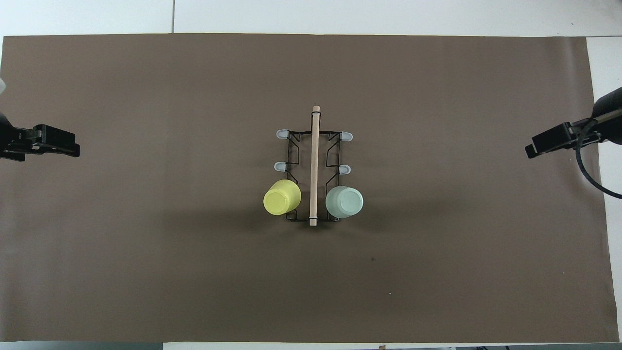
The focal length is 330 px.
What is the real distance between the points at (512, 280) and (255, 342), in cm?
65.2
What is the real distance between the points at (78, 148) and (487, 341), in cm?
96.5
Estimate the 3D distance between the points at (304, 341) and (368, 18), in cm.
85.8
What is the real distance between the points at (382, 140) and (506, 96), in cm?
35.0
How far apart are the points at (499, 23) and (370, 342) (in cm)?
90.8
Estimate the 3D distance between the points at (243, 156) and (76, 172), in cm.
43.0
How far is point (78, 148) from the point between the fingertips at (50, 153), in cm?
5.6
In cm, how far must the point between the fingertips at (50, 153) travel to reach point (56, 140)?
10.5
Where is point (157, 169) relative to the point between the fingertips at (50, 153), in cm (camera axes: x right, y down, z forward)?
3.9, 2.3, 30.0
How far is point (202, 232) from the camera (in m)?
0.843
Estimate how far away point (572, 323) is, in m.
0.814
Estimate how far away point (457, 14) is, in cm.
91.0
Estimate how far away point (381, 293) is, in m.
0.821
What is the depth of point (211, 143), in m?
0.872
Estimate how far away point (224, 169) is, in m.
0.856
